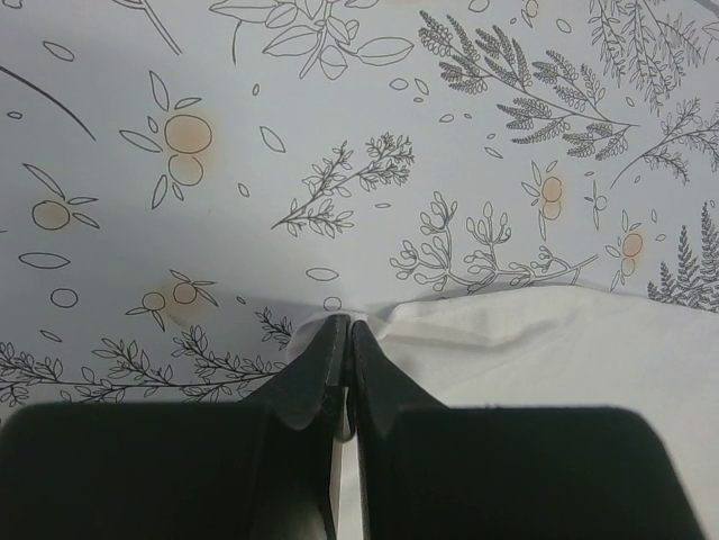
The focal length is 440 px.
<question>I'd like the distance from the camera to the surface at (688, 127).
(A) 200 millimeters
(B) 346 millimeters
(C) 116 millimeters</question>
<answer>A</answer>
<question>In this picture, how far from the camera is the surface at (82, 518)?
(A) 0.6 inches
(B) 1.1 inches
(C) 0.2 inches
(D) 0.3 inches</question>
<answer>B</answer>
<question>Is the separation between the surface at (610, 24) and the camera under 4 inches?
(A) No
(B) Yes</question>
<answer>A</answer>
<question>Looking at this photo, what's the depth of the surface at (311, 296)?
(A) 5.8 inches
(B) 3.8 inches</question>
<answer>A</answer>
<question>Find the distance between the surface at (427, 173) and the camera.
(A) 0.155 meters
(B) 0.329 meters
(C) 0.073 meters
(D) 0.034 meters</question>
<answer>A</answer>
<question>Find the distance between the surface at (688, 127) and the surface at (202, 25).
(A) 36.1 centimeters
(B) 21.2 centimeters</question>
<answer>B</answer>
